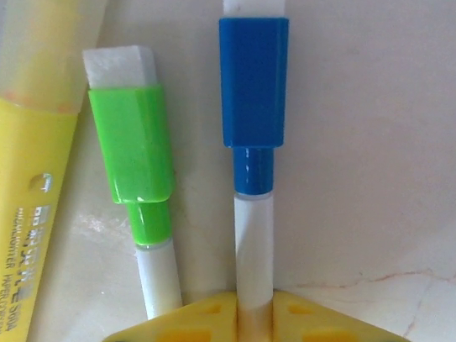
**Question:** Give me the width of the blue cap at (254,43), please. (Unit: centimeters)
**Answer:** roughly 1.2 centimeters

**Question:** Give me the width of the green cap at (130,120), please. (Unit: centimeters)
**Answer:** roughly 1.3 centimeters

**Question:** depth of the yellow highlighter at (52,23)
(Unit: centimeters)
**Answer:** Around 6.2 centimeters.

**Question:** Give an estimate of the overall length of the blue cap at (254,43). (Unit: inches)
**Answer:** About 1.3 inches, I think.

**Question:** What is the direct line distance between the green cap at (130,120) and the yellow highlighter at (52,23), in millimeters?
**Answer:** Just about 23 millimeters.

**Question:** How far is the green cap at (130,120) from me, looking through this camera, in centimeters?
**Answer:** The camera is 6.4 centimeters from the green cap at (130,120).

